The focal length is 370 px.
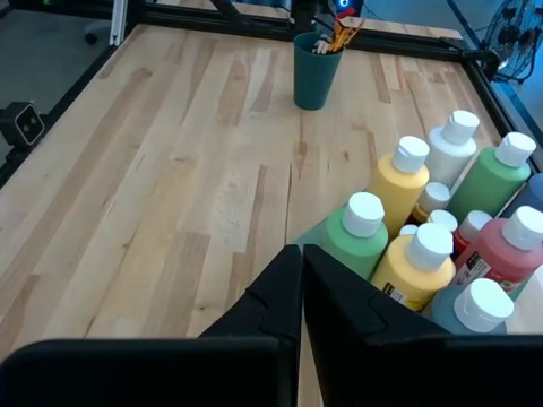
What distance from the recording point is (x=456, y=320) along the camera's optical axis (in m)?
0.23

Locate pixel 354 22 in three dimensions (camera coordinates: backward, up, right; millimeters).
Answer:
(-565, 283, 130)

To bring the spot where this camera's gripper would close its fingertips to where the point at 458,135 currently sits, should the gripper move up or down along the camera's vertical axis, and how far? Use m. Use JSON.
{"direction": "up", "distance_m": 0.085}

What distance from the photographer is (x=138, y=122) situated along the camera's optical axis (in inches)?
22.44

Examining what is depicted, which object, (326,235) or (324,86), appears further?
(324,86)

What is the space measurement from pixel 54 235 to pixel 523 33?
2.87 metres

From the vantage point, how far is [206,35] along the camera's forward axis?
78.9cm

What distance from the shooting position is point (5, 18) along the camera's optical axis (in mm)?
2521

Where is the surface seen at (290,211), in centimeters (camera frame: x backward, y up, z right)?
(-47.3, -1.1, 2.4)

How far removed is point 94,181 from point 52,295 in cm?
16.4

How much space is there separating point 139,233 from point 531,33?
2.85m

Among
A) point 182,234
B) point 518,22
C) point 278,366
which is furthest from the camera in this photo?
point 518,22

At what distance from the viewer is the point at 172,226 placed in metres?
0.44

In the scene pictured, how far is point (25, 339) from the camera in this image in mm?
342

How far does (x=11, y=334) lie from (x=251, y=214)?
0.898 ft

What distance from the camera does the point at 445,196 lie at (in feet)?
1.22

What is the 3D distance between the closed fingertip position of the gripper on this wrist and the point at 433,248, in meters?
0.17

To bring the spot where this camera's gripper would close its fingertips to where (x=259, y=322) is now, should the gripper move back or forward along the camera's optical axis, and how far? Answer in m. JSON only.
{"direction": "back", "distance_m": 0.047}

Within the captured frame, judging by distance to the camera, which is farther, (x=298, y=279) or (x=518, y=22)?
(x=518, y=22)

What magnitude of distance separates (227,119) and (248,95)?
0.259 ft

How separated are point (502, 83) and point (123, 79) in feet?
9.10

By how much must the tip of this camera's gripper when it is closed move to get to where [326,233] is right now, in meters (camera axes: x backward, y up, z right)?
(-0.177, -0.006, 0.031)

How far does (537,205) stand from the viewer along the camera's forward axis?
33.4 cm

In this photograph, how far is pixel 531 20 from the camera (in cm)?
241.2

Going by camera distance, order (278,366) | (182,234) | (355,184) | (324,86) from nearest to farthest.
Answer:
(278,366), (182,234), (355,184), (324,86)

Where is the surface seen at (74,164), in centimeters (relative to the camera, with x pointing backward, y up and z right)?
(-49.8, 5.3, -26.8)

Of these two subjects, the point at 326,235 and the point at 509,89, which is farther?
the point at 509,89
